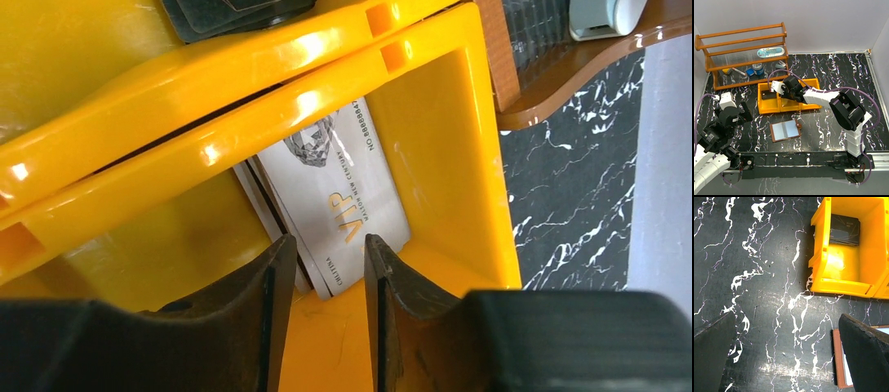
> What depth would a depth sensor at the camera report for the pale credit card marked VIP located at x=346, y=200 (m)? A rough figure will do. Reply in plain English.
That's 0.17 m.
